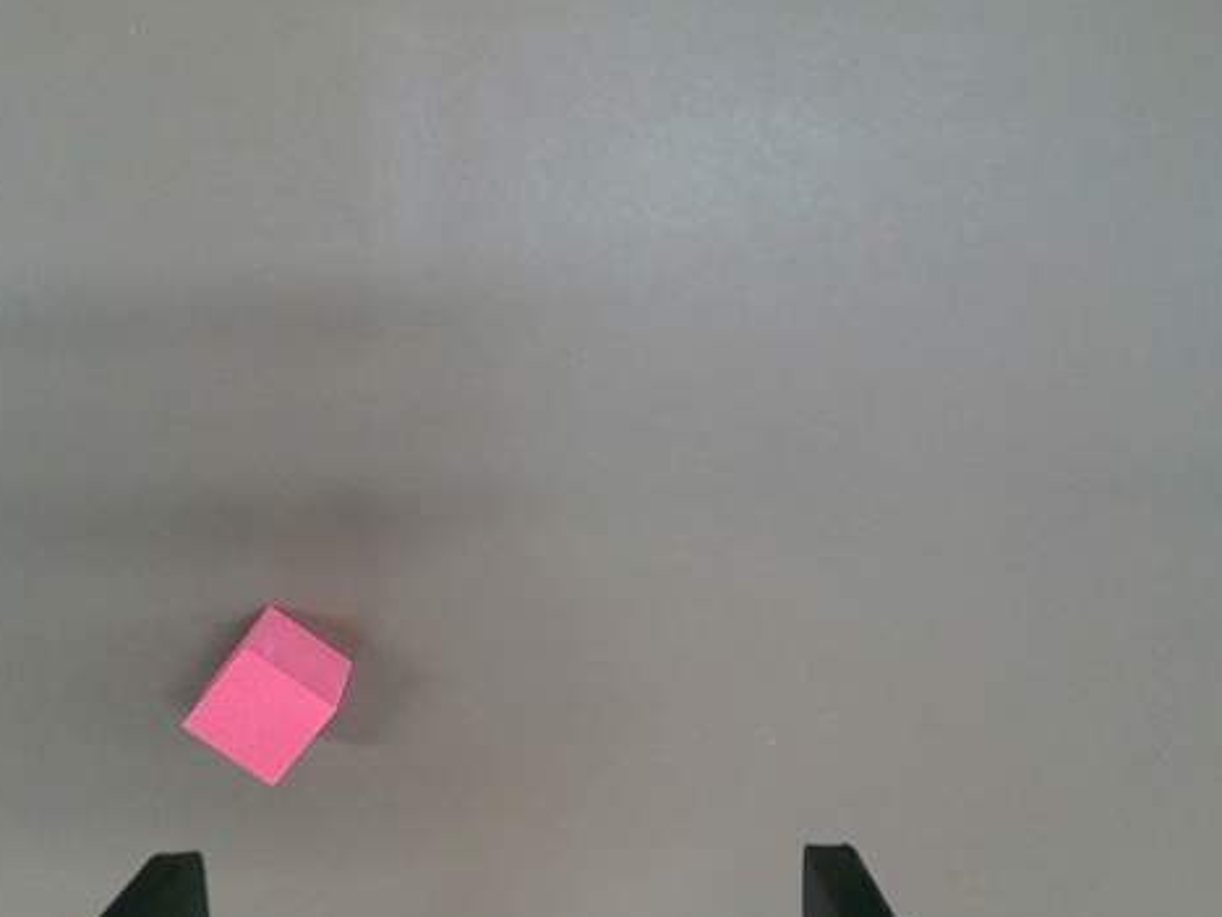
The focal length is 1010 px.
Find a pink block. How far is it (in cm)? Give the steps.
Location: (280, 688)
Edge pixels: (230, 759), (314, 636)
Size in pixels = √((314 - 230)² + (759 - 636)²) = 149 px
Actual size ≈ 8.0 cm
Distance = focal length × actual size / size in pixels = 1010 × 8.0 / 149 = 54.2 cm
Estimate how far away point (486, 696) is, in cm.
61.3
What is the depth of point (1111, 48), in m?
0.54
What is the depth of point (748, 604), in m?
0.61
